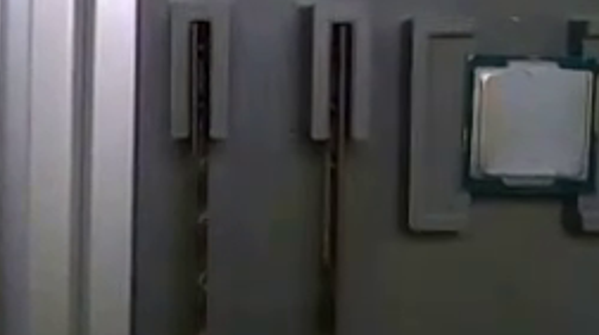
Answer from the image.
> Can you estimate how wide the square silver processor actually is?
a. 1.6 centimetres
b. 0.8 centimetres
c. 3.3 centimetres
c.
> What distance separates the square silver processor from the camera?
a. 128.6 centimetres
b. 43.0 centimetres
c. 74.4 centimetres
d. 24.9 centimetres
d.
